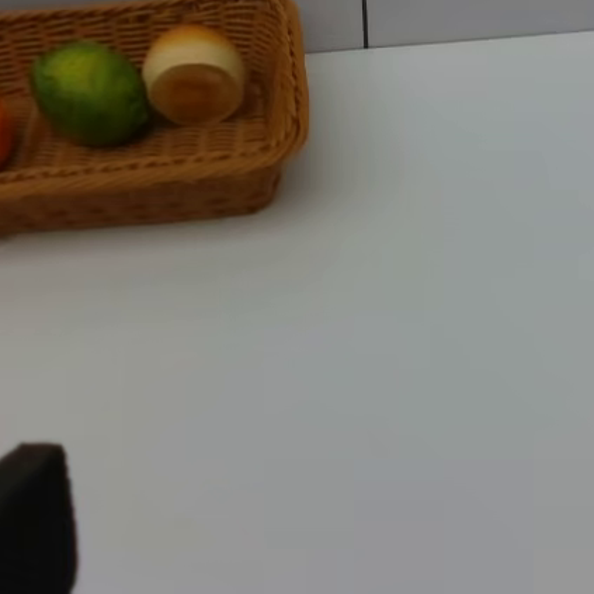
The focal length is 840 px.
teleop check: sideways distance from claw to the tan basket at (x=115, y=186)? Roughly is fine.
14 cm to the left
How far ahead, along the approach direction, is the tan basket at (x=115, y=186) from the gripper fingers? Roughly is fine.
around 37 cm
